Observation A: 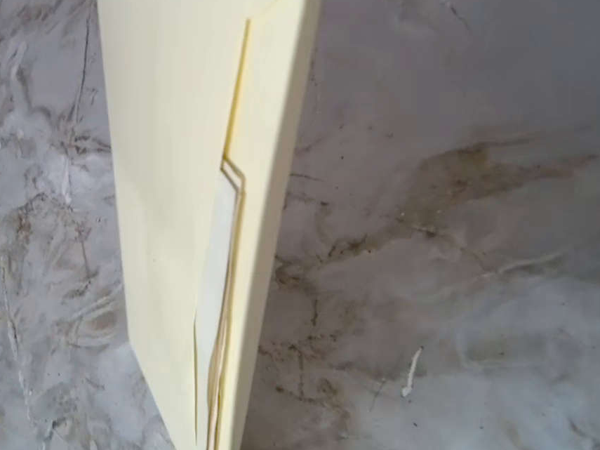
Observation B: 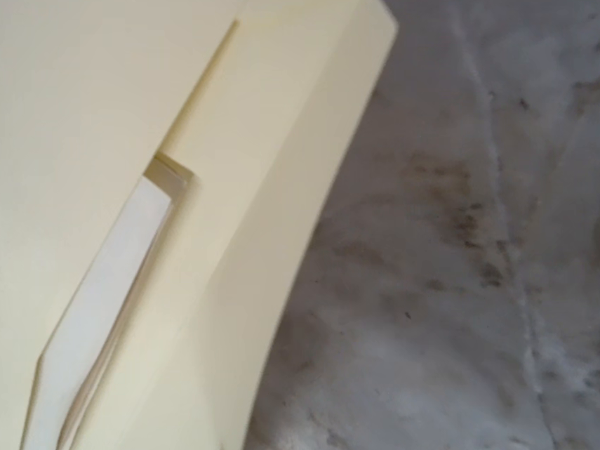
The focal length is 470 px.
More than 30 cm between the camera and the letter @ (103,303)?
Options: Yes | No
No
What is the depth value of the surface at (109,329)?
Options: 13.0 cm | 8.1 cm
13.0 cm
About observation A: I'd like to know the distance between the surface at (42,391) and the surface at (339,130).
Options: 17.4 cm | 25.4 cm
25.4 cm
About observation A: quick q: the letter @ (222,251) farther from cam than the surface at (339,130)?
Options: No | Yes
No
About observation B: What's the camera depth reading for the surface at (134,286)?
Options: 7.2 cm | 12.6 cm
12.6 cm
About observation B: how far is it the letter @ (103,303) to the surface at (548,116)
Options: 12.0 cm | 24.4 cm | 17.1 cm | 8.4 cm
12.0 cm
